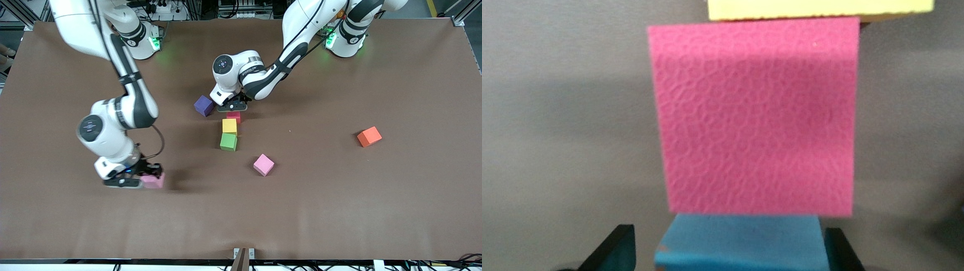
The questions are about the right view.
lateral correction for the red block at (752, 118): right 1.1 centimetres
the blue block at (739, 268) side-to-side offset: right 0.7 centimetres
